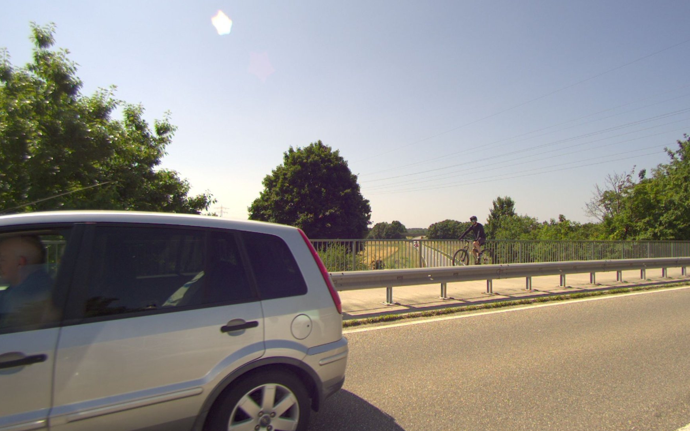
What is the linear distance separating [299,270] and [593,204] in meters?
32.2

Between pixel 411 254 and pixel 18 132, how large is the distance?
11267 mm

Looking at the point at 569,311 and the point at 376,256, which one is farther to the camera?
the point at 569,311

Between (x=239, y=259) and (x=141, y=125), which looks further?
(x=141, y=125)

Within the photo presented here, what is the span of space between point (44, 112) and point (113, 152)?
5.64 ft

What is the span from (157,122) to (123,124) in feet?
7.42

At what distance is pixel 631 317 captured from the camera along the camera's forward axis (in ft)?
20.6

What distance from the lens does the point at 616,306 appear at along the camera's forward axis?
7230 mm

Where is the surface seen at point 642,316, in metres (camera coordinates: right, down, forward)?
(5.07, 1.65, 6.41)

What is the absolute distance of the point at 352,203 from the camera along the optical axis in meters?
42.7

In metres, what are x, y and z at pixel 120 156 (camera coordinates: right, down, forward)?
(-7.11, -1.80, 12.64)

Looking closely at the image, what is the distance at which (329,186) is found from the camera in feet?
131

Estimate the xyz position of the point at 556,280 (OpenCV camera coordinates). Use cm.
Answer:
(557, 165, 1001)

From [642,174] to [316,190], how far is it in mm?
27911

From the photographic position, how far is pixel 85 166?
10203 mm

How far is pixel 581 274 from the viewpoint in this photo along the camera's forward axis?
11.6m

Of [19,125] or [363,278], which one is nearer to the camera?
[363,278]

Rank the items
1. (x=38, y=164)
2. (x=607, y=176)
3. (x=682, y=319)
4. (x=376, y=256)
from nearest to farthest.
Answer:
(x=376, y=256), (x=682, y=319), (x=38, y=164), (x=607, y=176)

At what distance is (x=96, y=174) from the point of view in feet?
37.3

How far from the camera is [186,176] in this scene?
16.0m

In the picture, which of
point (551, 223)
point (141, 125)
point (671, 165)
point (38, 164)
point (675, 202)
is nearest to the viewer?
point (38, 164)

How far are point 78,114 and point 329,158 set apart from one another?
31521 millimetres

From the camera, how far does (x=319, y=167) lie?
131 feet
